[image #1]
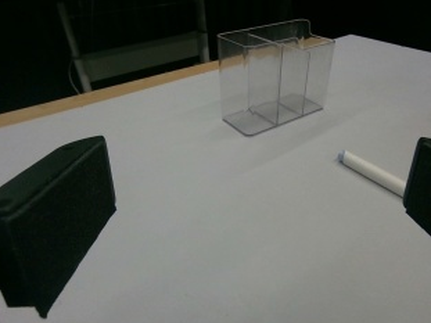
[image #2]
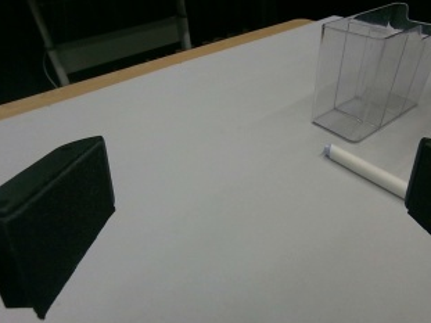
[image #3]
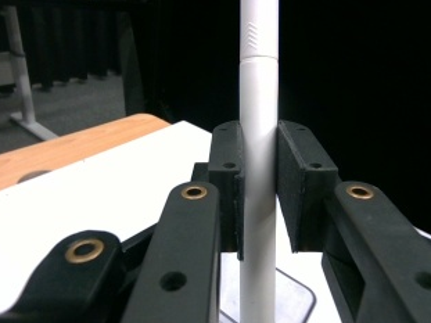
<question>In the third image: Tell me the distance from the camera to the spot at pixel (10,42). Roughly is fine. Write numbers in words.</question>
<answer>one hundred thirty-six centimetres</answer>
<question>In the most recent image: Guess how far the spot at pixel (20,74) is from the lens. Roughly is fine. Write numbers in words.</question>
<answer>one hundred forty-two centimetres</answer>
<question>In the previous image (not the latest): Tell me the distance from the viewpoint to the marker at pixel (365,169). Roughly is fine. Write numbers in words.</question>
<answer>twenty-four centimetres</answer>
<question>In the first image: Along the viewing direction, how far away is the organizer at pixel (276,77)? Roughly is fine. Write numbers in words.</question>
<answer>thirty-two centimetres</answer>
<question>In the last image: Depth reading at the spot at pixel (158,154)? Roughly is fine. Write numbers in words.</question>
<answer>forty-three centimetres</answer>
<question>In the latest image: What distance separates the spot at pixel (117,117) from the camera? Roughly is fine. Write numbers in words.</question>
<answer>one hundred seventy-six centimetres</answer>
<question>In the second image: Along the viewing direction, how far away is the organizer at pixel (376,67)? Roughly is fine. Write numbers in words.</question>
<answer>twenty-four centimetres</answer>
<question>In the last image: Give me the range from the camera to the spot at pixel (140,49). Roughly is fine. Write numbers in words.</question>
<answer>one hundred twenty-one centimetres</answer>
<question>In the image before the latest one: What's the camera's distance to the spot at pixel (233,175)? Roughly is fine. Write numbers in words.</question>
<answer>twenty-seven centimetres</answer>
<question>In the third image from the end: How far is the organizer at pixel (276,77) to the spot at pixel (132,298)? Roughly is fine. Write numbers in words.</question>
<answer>twenty-five centimetres</answer>
